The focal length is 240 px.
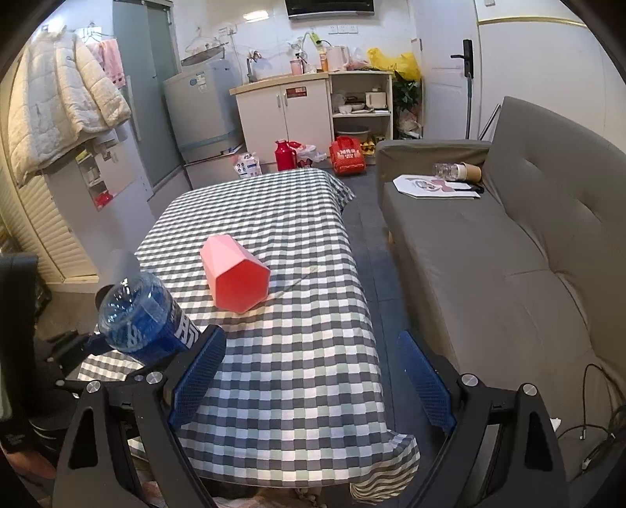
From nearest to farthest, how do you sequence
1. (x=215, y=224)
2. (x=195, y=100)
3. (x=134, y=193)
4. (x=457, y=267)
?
(x=215, y=224), (x=457, y=267), (x=134, y=193), (x=195, y=100)

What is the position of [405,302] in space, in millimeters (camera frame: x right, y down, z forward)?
(348, 152, 862)

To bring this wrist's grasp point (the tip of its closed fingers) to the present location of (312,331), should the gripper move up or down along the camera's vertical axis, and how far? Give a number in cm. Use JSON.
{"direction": "down", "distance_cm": 3.2}

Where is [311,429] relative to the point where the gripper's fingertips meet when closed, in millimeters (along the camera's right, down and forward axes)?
(-2, 100, 34)

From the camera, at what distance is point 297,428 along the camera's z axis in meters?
0.165

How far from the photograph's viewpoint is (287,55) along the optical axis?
59.13 inches

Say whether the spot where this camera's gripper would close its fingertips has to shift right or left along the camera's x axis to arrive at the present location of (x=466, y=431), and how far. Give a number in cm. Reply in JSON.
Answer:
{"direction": "right", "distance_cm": 4.4}

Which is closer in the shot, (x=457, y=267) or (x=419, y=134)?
(x=457, y=267)

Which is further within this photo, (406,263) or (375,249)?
(375,249)

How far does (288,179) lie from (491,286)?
553mm

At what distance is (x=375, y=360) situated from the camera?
0.211 meters

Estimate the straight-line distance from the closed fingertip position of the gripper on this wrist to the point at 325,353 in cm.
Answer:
9.7

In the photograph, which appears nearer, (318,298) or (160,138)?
(318,298)

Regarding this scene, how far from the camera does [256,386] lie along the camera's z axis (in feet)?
0.645

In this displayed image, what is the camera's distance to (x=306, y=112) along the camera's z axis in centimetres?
157.0

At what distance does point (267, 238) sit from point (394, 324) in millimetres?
626

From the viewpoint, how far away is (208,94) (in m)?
1.352

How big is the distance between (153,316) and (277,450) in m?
0.144

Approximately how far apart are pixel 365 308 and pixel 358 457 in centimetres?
15.5

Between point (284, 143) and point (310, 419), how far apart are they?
159.8 cm

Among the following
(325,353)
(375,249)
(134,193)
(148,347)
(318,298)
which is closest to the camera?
(148,347)

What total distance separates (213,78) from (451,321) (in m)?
1.999

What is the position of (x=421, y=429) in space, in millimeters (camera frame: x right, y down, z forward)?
(302, 466, 506)

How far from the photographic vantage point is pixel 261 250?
1.105ft

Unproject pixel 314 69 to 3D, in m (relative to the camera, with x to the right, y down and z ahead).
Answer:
(0.011, -1.491, 1.423)

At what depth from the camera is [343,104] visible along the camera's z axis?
5.444 ft

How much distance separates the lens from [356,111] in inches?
64.73
